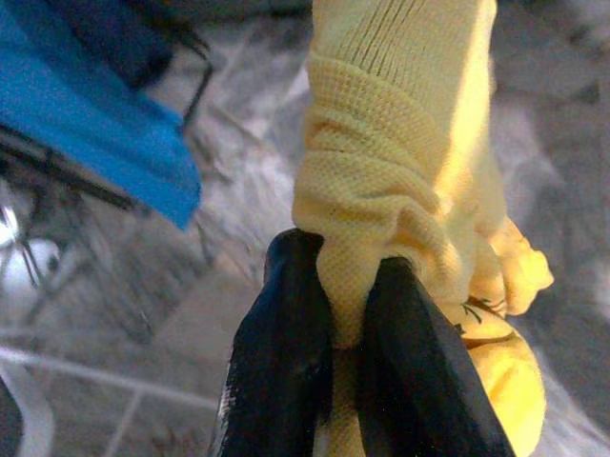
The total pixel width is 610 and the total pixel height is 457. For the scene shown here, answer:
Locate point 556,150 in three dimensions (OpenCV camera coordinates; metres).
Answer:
(0.529, -0.164, 0.812)

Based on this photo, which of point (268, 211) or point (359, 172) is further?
point (268, 211)

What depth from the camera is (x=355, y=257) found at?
0.066 metres

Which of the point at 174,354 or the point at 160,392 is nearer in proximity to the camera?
the point at 160,392

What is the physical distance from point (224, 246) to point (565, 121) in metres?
0.861

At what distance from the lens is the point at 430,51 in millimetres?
87

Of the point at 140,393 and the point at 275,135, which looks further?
the point at 275,135

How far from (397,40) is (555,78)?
996 mm

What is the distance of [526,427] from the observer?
10.2 centimetres

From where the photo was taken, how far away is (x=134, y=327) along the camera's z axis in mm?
1085

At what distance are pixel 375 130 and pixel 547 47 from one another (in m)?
1.058

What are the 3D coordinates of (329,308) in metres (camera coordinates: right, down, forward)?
(0.004, 0.013, 0.064)

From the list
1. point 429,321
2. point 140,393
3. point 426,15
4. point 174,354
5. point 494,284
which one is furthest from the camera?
point 174,354

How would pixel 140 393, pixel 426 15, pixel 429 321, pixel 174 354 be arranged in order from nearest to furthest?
pixel 429 321
pixel 426 15
pixel 140 393
pixel 174 354

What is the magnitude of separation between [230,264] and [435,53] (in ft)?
3.151

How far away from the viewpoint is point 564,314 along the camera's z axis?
2.170ft

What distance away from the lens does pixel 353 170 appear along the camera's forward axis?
71 mm

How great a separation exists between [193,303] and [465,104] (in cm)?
100.9

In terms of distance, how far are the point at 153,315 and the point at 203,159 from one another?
19.24 inches

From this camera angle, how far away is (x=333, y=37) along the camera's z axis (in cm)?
8.4

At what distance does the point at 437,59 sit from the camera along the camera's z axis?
0.088m

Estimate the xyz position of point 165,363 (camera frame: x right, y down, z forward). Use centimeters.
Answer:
(-36.6, 34.9, 98.8)

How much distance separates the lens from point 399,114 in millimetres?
79
